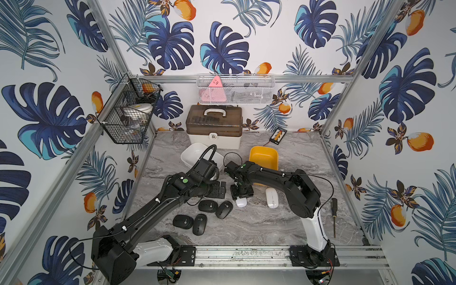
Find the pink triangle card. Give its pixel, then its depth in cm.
(215, 93), 88.5 cm
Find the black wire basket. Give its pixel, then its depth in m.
(125, 119), 0.957 m
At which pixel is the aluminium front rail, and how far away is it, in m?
(207, 257), 0.772 m
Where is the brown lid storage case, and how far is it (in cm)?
(214, 126), 98.4 cm
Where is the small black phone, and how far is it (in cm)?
(278, 135), 119.9 cm
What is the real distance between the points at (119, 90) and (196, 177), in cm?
63.0
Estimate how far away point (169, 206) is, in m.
0.484
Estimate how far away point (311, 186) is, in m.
0.562
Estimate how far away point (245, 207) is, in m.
0.898
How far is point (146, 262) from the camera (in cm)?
54.5
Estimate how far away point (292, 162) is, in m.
1.086
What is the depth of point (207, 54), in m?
0.866
